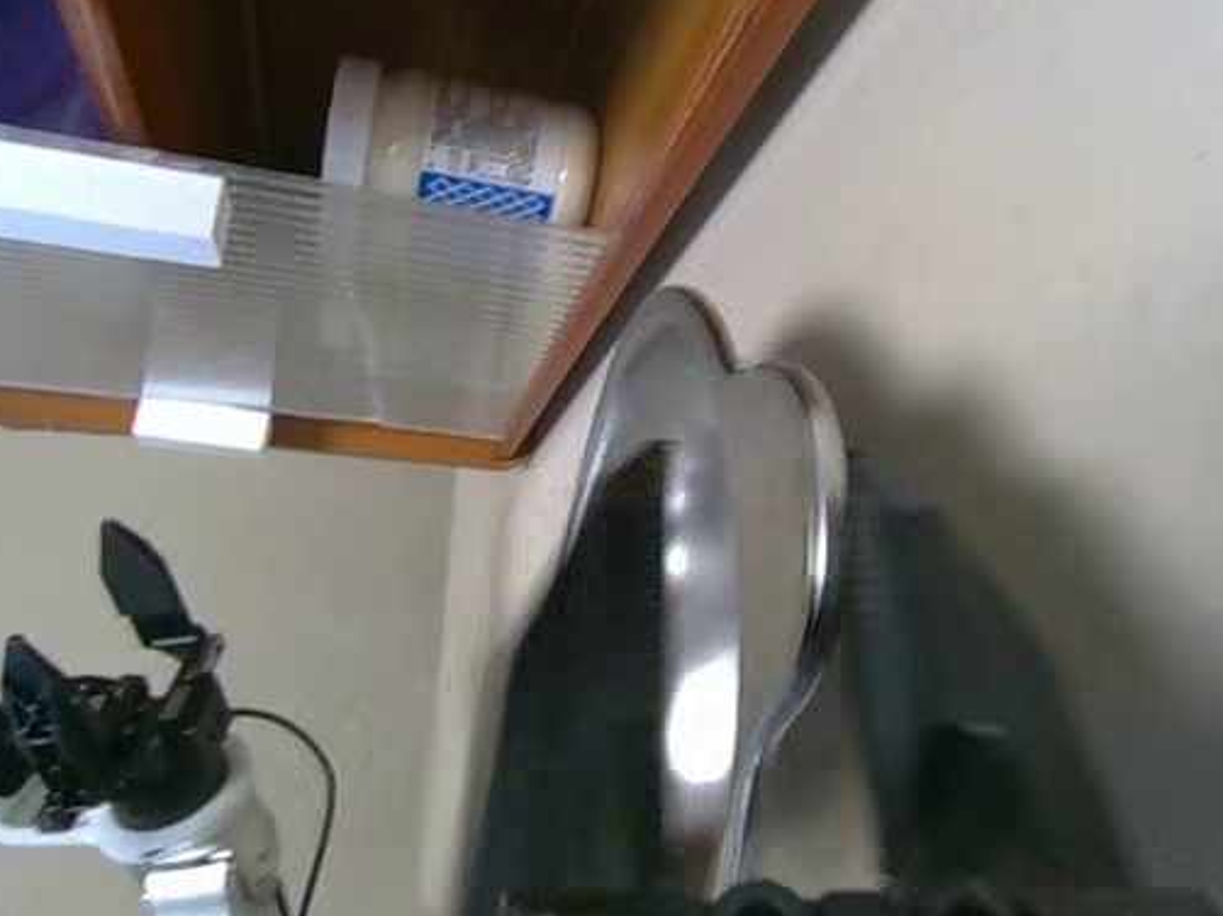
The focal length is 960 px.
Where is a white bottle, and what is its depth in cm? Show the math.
Location: (459, 144)
Edge pixels: (330, 117), (594, 172)
Apparent size = sqrt((594 - 330)**2 + (172 - 117)**2) = 270 px
Real size ~ 9.6 cm
Distance = focal length * real size / apparent size = 960 * 9.6 / 270 = 34.1 cm
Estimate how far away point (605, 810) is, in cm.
6.9
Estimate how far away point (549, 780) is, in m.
0.069
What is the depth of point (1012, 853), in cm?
6.9
